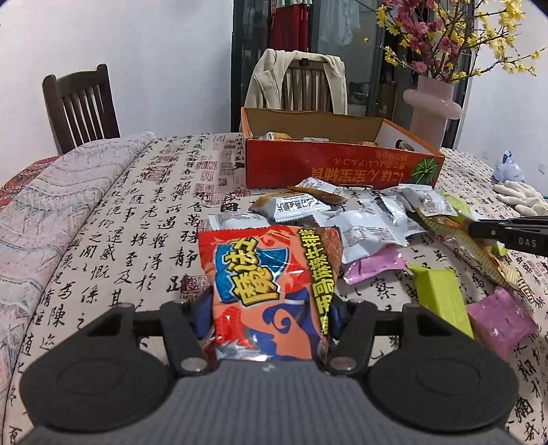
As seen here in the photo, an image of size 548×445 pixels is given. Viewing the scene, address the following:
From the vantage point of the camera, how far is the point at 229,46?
1375 mm

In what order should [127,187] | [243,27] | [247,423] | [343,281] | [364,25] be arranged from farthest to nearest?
[364,25]
[243,27]
[127,187]
[343,281]
[247,423]

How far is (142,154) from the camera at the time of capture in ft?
1.397

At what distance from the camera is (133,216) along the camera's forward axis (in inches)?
10.75

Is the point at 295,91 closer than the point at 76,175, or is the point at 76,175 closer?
the point at 76,175

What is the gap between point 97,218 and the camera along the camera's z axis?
267 mm

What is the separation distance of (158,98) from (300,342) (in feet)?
5.758

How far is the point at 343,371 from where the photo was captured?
5.6 cm

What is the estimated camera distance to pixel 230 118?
165.9 centimetres

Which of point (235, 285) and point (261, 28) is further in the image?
point (261, 28)

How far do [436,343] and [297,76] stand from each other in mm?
1258

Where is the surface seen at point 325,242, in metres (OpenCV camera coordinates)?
(0.030, 0.008, 0.137)

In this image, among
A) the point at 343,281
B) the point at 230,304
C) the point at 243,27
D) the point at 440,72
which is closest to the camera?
the point at 230,304

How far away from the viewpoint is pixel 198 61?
1.369 m

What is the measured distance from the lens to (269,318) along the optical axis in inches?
3.94

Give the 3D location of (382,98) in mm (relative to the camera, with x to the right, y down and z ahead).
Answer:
(1655, -1891, 3150)

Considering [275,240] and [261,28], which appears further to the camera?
[261,28]

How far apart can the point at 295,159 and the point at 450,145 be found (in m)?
2.682

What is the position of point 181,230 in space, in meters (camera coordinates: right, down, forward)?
(-0.093, 0.003, 0.259)

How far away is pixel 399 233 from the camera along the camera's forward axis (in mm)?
231

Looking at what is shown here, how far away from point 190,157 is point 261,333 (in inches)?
15.04

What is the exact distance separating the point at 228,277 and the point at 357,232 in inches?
5.30

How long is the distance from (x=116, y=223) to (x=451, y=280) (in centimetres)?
35.4
